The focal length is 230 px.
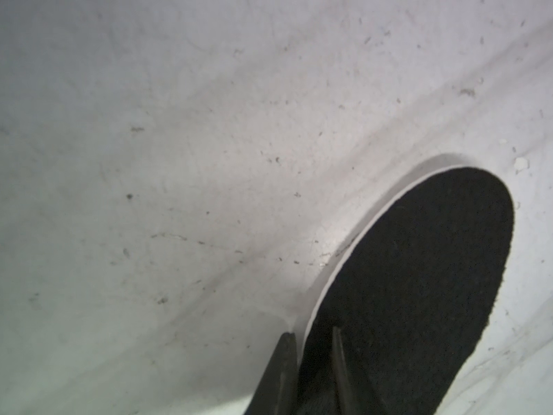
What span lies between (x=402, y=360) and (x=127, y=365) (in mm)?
107

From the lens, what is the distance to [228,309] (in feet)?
0.290

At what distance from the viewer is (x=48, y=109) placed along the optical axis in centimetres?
7.2

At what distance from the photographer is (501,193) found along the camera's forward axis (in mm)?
88

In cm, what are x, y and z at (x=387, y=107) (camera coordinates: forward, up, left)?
(8.1, 3.4, -4.1)

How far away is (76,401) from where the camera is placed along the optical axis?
89mm

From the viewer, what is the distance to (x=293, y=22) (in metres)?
0.073

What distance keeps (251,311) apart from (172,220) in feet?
0.137

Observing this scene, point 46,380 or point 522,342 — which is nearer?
point 46,380

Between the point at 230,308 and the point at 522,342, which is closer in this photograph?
the point at 230,308

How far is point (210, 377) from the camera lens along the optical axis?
0.093 metres

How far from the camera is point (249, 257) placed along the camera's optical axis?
3.38 inches

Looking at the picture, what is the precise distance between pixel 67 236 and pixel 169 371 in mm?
55

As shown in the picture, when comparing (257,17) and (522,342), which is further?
(522,342)

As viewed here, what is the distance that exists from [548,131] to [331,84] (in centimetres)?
10.5

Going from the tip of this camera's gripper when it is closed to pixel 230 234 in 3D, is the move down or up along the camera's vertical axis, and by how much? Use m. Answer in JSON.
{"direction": "up", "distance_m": 0.042}

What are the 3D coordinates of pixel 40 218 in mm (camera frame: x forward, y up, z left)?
(77, -3, 68)

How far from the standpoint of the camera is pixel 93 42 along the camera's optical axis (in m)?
0.070

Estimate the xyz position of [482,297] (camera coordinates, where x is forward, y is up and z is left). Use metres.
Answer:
(0.098, -0.040, -0.097)

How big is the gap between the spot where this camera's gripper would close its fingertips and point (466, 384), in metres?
0.098

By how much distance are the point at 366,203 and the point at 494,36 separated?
0.078 metres

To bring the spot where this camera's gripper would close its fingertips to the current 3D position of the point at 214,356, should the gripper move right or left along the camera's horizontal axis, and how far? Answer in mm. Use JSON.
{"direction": "left", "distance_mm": 35}

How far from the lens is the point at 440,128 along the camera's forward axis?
0.084 m

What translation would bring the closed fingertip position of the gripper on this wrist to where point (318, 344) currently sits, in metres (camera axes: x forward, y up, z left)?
(-0.010, 0.003, -0.003)

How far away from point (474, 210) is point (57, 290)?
151 millimetres
